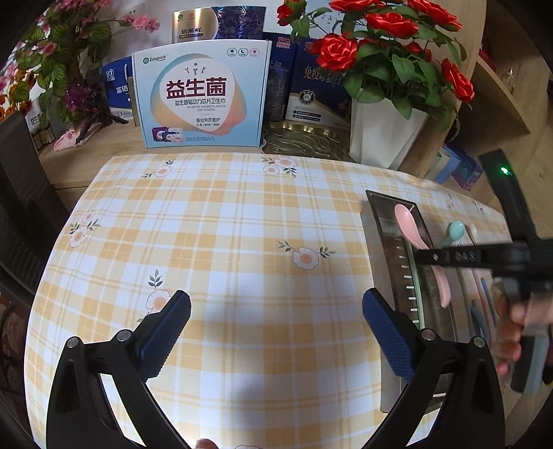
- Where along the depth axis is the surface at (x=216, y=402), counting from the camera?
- Its depth is about 0.131 m.
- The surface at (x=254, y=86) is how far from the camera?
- Approximately 0.327 m.
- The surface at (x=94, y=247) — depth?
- Roughly 0.202 m.
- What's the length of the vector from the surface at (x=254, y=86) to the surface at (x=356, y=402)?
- The distance is about 0.480 m.
